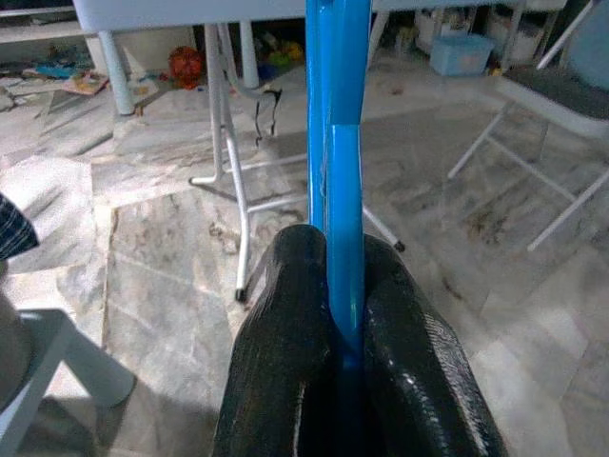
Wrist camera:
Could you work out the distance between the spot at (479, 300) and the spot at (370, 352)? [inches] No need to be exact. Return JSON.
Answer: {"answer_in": 41}
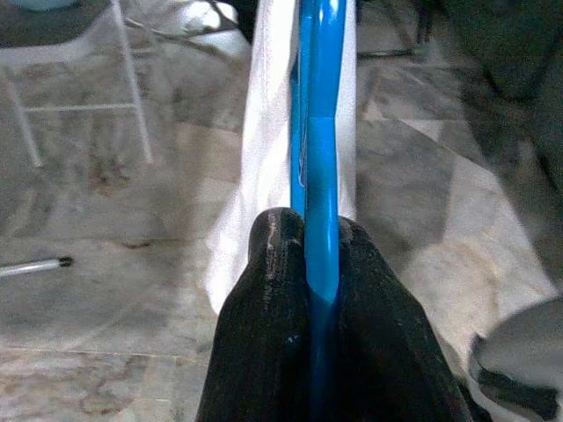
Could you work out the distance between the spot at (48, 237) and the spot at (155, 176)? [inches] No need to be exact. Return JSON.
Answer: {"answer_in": 13}
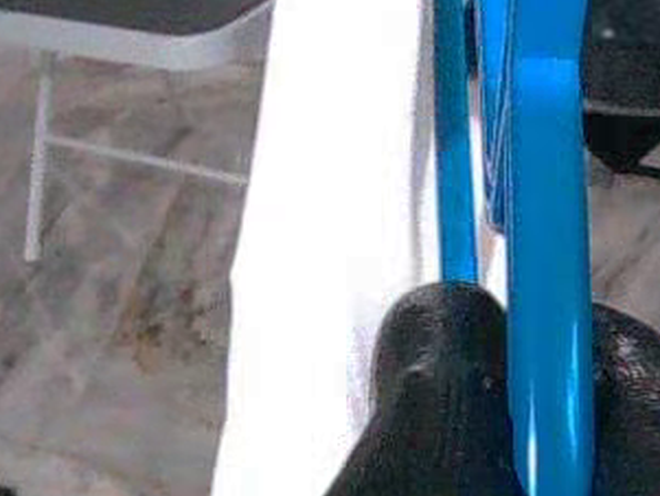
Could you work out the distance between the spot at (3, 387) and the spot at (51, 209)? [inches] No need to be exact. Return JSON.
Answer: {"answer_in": 14}
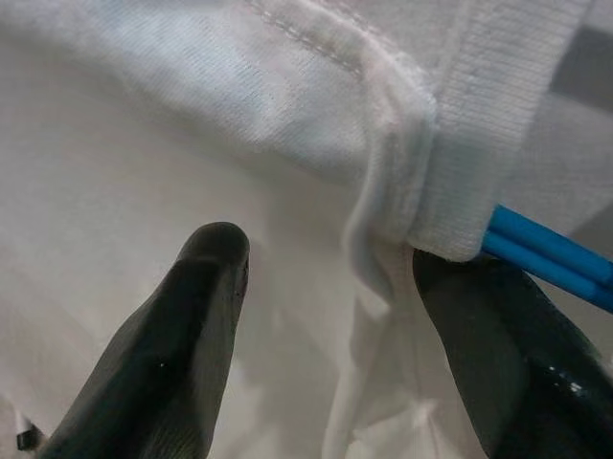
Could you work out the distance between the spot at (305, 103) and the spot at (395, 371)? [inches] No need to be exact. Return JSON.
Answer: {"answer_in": 3}
